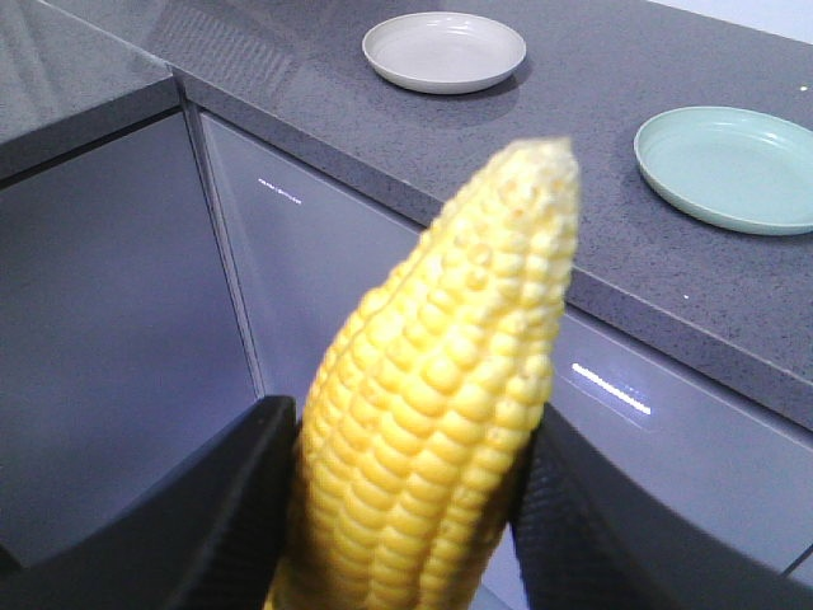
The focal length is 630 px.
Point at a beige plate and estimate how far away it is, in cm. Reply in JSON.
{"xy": [443, 52], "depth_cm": 85.1}
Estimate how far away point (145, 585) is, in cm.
6.1
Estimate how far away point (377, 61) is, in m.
0.81
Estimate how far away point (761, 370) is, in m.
0.48
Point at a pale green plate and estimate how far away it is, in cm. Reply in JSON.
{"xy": [731, 167], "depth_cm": 63.8}
